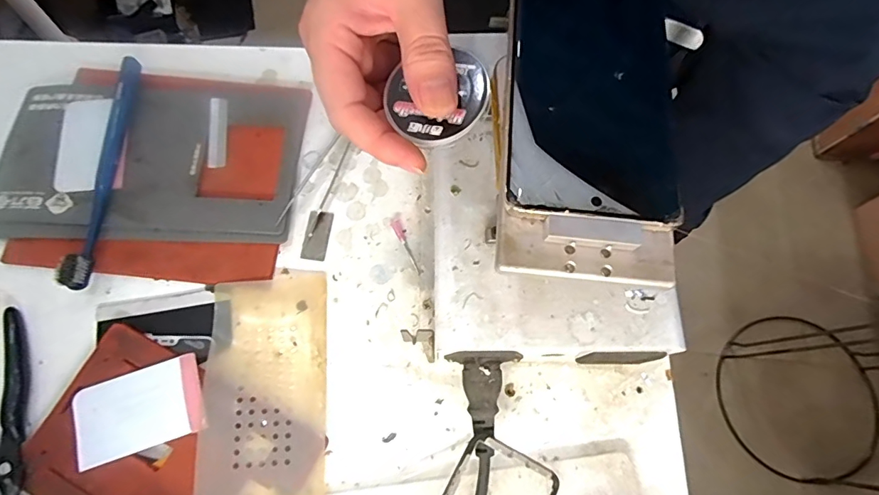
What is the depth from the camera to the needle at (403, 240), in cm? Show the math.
Edge pixels: (393, 216), (418, 274)
Physical span parallel to the image plane ≈ 4.7 cm
Span in pixels = √((418 - 393)² + (274 - 216)²) = 63 px
Focal length ≈ 460 px
Distance from the camera = focal length × physical span / span in pixels = 460 × 4.7 / 63 = 34.3 cm
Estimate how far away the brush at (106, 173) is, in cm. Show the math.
Edge pixels: (139, 62), (70, 288)
Physical span parallel to the image plane ≈ 17.9 cm
Span in pixels = √((139 - 70)² + (288 - 62)²) = 236 px
Distance from the camera = focal length × physical span / span in pixels = 460 × 17.9 / 236 = 34.9 cm
